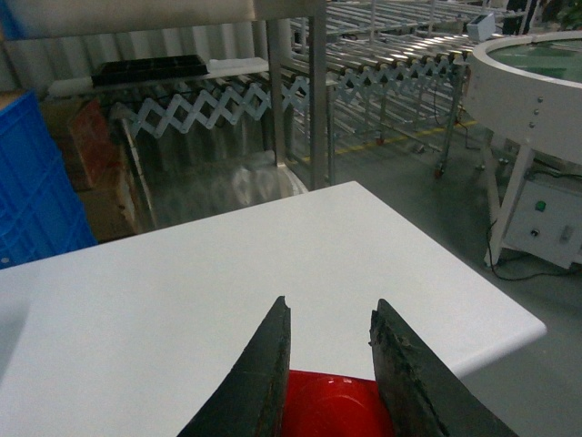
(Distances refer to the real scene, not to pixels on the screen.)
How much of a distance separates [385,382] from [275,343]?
2.8cm

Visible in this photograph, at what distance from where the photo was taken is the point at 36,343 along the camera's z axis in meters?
0.49

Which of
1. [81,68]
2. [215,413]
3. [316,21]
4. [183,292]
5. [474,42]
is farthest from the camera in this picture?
[474,42]

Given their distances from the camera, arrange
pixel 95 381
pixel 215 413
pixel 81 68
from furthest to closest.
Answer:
pixel 81 68
pixel 95 381
pixel 215 413

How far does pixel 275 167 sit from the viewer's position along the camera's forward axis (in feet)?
5.37

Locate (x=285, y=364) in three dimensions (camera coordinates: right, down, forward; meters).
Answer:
(-0.002, 0.031, 0.083)

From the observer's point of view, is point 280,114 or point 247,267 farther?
point 280,114

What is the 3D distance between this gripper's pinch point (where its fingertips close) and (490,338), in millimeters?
460

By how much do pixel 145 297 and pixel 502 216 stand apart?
1514mm

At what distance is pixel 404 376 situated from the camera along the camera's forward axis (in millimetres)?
74

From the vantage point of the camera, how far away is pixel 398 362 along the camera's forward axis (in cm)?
7.6

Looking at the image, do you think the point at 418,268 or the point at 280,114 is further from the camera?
the point at 280,114

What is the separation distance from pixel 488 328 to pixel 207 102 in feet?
4.81

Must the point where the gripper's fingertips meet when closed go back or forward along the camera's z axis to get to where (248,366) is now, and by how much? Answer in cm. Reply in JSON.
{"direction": "back", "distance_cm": 2.8}

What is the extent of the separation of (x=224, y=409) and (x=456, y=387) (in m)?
0.04

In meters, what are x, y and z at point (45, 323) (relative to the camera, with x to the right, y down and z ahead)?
(-0.362, 0.138, 0.524)

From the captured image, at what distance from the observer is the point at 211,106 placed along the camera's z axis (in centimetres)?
163.5

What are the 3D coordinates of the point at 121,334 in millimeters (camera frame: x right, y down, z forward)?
(-243, 149, 507)

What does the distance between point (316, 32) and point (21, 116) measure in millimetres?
699

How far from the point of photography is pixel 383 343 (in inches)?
3.37

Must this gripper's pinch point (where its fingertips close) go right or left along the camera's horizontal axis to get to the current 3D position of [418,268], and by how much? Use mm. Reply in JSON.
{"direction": "right", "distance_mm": 192}

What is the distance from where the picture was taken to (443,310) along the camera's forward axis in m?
0.52

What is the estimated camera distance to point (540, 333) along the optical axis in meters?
0.47

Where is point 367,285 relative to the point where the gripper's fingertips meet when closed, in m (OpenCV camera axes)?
(0.103, 0.067, 0.470)

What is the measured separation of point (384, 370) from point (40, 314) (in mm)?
612

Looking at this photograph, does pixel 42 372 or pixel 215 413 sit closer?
pixel 215 413

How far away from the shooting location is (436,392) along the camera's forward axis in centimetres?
6.6
